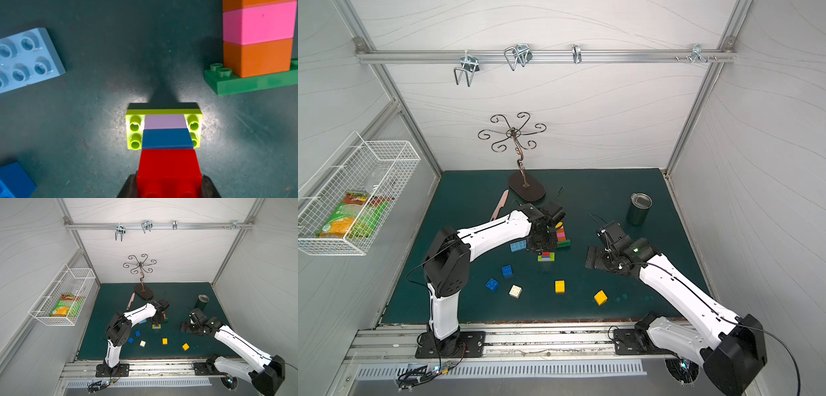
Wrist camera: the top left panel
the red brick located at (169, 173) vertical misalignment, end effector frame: up by 23 millimeters
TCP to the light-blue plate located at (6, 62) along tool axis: 47 millimeters
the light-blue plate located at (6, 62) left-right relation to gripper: left
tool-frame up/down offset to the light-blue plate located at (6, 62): up by 55 millimeters
